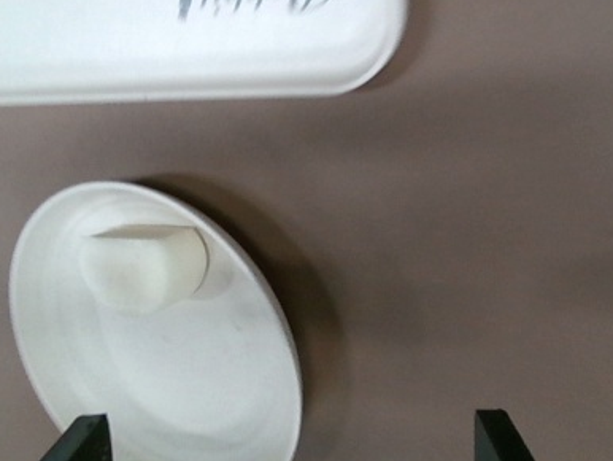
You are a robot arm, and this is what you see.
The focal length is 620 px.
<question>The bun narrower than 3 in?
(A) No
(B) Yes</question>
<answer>B</answer>
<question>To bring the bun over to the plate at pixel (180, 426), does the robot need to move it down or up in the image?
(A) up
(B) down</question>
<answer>B</answer>
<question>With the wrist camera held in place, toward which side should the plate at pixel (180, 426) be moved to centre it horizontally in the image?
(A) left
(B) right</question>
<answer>B</answer>
